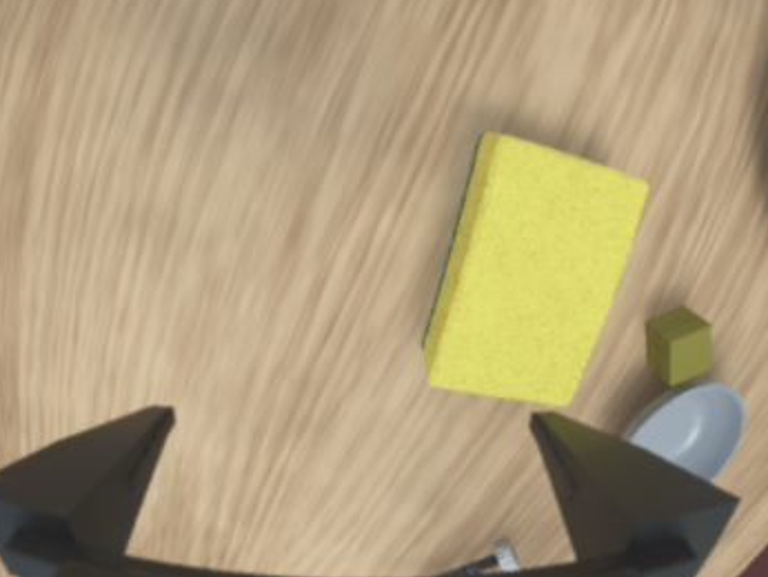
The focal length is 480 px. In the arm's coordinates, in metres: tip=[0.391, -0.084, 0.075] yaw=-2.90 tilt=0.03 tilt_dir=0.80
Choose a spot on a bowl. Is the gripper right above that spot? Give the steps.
Bowl: pixel (693, 427)
Spot straight below the gripper: (360, 263)
Gap right in the picture ≈ 0.219 m
Gap up in the picture ≈ -0.102 m
Picture right, in the arm's axes = (cos(yaw), sin(yaw)) = (cos(-2.90), sin(-2.90)) = (-0.971, -0.239)
Picture up, in the arm's axes = (-sin(yaw), cos(yaw)) = (0.239, -0.971)
Move = gap right · picture right + gap up · picture up = 0.219 · (-0.971, -0.239) + (-0.102) · (0.239, -0.971) = (-0.237, 0.047) m
New position = tip + move = (0.391, -0.084) + (-0.237, 0.047) = (0.154, -0.037) m
Distance to move = √((-0.237)² + 0.047²) = 0.242 m
Lined up (within 0.02 m)? 0.242 ≥ 0.02, so no
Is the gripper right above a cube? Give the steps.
Cube: pixel (678, 345)
Spot straight below the gripper: (360, 263)
Gap right in the picture ≈ 0.162 m
Gap up in the picture ≈ -0.030 m
Picture right, in the arm's axes = (cos(yaw), sin(yaw)) = (cos(-2.90), sin(-2.90)) = (-0.971, -0.239)
Picture up, in the arm's axes = (-sin(yaw), cos(yaw)) = (0.239, -0.971)
Move = gap right · picture right + gap up · picture up = 0.162 · (-0.971, -0.239) + (-0.030) · (0.239, -0.971) = (-0.164, -0.010) m
New position = tip + move = (0.391, -0.084) + (-0.164, -0.010) = (0.227, -0.094) m
Distance to move = √((-0.164)² + (-0.010)²) = 0.164 m
Lined up (within 0.02 m)? 0.164 ≥ 0.02, so no
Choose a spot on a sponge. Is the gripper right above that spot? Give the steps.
Sponge: pixel (529, 271)
Spot straight below the gripper: (360, 263)
Gap right in the picture ≈ 0.068 m
Gap up in the picture ≈ 0.010 m
Picture right, in the arm's axes = (cos(yaw), sin(yaw)) = (cos(-2.90), sin(-2.90)) = (-0.971, -0.239)
Picture up, in the arm's axes = (-sin(yaw), cos(yaw)) = (0.239, -0.971)
Move = gap right · picture right + gap up · picture up = 0.068 · (-0.971, -0.239) + 0.010 · (0.239, -0.971) = (-0.064, -0.026) m
New position = tip + move = (0.391, -0.084) + (-0.064, -0.026) = (0.327, -0.110) m
Distance to move = √((-0.064)² + (-0.026)²) = 0.069 m
Lined up (within 0.02 m)? 0.069 ≥ 0.02, so no
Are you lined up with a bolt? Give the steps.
Bolt: pixel (500, 558)
Spot straight below the gripper: (360, 263)
Gap right in the picture ≈ 0.095 m
Gap up in the picture ≈ -0.189 m
Picture right, in the arm's axes = (cos(yaw), sin(yaw)) = (cos(-2.90), sin(-2.90)) = (-0.971, -0.239)
Picture up, in the arm's axes = (-sin(yaw), cos(yaw)) = (0.239, -0.971)
Move = gap right · picture right + gap up · picture up = 0.095 · (-0.971, -0.239) + (-0.189) · (0.239, -0.971) = (-0.137, 0.161) m
New position = tip + move = (0.391, -0.084) + (-0.137, 0.161) = (0.254, 0.077) m
Distance to move = √((-0.137)² + 0.161²) = 0.211 m
Lined up (within 0.02 m)? 0.211 ≥ 0.02, so no
